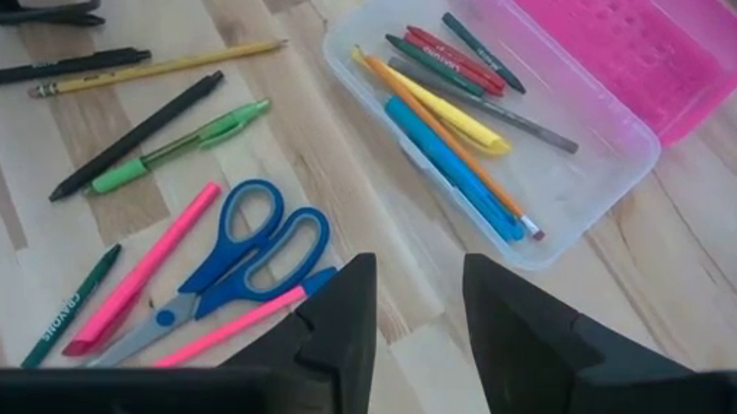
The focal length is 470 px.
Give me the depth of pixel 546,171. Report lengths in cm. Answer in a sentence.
That's 33.5 centimeters.

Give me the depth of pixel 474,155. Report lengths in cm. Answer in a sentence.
That's 33.8 centimeters.

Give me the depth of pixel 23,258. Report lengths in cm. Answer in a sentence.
That's 31.2 centimeters.

